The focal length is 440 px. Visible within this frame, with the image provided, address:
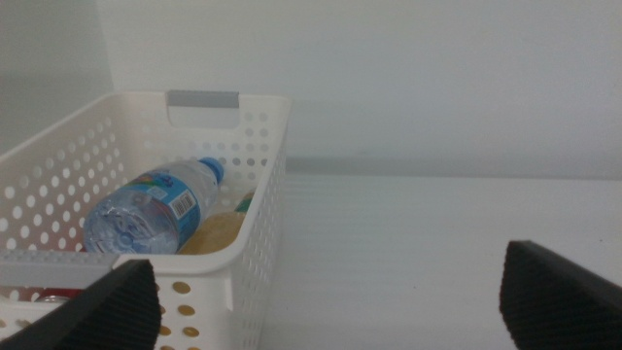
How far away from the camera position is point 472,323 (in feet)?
1.257

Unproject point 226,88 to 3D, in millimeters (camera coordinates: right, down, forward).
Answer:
(-119, -119, 593)

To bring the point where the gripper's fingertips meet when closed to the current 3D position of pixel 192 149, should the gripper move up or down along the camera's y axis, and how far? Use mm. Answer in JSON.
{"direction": "up", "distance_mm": 59}

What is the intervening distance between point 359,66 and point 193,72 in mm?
217

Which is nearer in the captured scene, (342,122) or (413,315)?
(413,315)

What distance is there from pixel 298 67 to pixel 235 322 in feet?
1.317

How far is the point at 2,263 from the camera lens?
0.215 metres

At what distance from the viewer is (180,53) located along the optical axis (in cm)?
57.1

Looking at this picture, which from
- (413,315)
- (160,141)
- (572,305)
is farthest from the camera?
(160,141)

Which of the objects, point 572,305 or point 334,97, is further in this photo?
point 334,97

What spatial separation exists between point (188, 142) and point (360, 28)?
255 mm

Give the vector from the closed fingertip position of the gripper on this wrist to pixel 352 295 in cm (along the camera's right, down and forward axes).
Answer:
(3.1, 8.2, 29.5)

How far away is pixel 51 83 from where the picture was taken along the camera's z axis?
596mm

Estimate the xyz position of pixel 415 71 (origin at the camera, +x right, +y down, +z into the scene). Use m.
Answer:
(0.130, -0.138, 0.574)

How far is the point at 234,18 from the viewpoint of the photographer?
547 mm

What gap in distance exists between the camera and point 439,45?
1.823 feet

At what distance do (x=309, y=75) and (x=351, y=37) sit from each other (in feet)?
0.237

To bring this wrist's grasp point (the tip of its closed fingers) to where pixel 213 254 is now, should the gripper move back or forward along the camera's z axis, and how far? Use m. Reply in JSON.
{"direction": "forward", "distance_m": 0.090}

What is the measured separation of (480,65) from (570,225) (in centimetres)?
22.1

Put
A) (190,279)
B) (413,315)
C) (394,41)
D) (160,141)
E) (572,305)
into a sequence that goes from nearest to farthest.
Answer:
(572,305), (190,279), (413,315), (160,141), (394,41)

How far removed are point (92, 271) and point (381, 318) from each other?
0.849 ft

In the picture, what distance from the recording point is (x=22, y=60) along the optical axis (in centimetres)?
58.2

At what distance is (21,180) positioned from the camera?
12.35 inches

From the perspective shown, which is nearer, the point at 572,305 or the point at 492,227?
the point at 572,305

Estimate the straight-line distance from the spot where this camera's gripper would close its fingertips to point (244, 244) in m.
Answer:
0.107

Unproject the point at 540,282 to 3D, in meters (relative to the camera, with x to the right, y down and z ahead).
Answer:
(0.051, 0.024, 0.100)

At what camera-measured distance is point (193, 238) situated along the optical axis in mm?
364
